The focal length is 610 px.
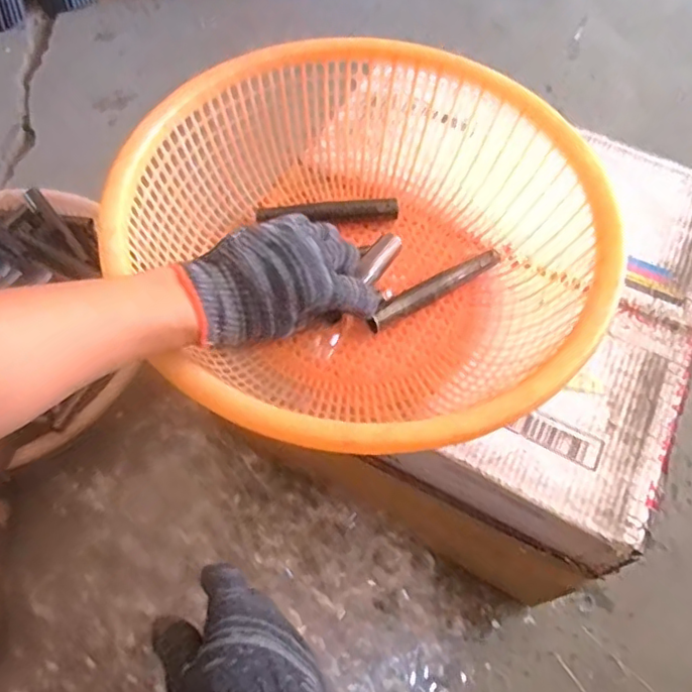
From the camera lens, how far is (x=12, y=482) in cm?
78.0

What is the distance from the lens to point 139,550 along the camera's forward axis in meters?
0.72

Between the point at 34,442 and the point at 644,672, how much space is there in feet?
2.38

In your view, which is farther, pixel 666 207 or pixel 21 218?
pixel 21 218

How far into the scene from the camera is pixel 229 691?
310 millimetres

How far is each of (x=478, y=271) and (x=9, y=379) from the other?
417 millimetres

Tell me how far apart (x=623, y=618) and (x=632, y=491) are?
316mm

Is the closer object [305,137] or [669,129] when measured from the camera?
[305,137]

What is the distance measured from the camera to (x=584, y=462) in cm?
51.9

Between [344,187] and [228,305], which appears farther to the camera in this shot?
[344,187]

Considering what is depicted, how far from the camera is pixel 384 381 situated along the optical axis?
1.800 feet

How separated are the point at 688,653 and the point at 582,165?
56.5 cm

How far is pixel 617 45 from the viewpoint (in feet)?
3.94

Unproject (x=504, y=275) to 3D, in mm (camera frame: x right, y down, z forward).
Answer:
(155, -69, 595)

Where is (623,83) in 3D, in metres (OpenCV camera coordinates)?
(0.527, -0.499, 1.133)

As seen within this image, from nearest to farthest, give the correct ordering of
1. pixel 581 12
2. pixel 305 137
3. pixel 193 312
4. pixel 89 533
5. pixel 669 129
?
pixel 193 312 < pixel 305 137 < pixel 89 533 < pixel 669 129 < pixel 581 12

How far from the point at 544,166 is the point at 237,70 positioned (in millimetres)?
300

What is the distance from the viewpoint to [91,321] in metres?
0.34

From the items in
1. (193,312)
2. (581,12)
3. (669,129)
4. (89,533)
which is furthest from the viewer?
(581,12)

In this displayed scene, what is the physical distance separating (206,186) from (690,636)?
728 mm

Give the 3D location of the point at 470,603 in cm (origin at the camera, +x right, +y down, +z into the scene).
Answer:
(14.4, 29.6, 72.8)

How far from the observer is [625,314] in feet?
1.93

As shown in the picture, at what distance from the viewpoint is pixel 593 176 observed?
500mm
